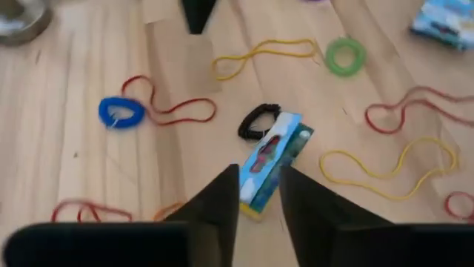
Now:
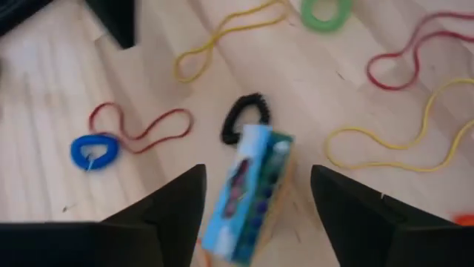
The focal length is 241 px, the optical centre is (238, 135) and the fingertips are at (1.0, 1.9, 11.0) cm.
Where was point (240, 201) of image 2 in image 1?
[265, 163]
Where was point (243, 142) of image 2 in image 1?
[277, 123]
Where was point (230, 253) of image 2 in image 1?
[251, 197]
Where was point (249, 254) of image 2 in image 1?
[263, 204]
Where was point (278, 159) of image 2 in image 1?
[301, 141]
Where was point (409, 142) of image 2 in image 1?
[385, 174]
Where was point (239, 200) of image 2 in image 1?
[265, 162]
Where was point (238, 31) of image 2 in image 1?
[272, 54]
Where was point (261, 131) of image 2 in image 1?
[294, 118]
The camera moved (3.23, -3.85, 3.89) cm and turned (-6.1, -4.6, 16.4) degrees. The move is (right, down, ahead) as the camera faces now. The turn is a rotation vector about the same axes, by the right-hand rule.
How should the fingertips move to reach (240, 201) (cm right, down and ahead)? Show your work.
Same point in image 1: (265, 163)
Lens distortion: small
With the camera's turn undone = (265, 163) rotated by (6.1, 4.6, -16.4) degrees = (288, 126)
Shift in y = 126 - 201 = -75 px
Pixels from centre = 126 - 135 = -9 px
Depth = (focal length × move down - pixels from centre × move ahead) / shift = (241 × (-3.85) - (-9) × 3.89) / (-75) = (-927.85 - (-35.01)) / (-75) = -892.84 / (-75) = 11.9 cm
Right of the camera = (x - centre x) × depth / focal length = (240 - 238) × 11.9 / 241 = 0.1 cm
Down from the camera = (y - centre y) × depth / focal length = (201 - 135) × 11.9 / 241 = 3.3 cm
From the fingertips = (right, down, depth) - fingertips = (0.1, 3.3, 11.9) - (1.0, 1.9, 11.0) = (-0.9, 1.4, 0.9) cm
Between the fingers? maybe
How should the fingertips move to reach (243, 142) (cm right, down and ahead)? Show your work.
Same point in image 1: (277, 123)
Lens distortion: small
With the camera's turn undone = (277, 123) rotated by (6.1, 4.6, -16.4) degrees = (289, 83)
Shift in y = 83 - 142 = -59 px
Pixels from centre = 83 - 135 = -52 px
Depth = (focal length × move down - pixels from centre × move ahead) / shift = (241 × (-3.85) - (-52) × 3.89) / (-59) = (-927.85 - (-202.28)) / (-59) = -725.57 / (-59) = 12.3 cm
Right of the camera = (x - centre x) × depth / focal length = (243 - 238) × 12.3 / 241 = 0.3 cm
Down from the camera = (y - centre y) × depth / focal length = (142 - 135) × 12.3 / 241 = 0.4 cm
From the fingertips = (right, down, depth) - fingertips = (0.3, 0.4, 12.3) - (1.0, 1.9, 11.0) = (-0.7, -1.5, 1.3) cm
Between the fingers? no
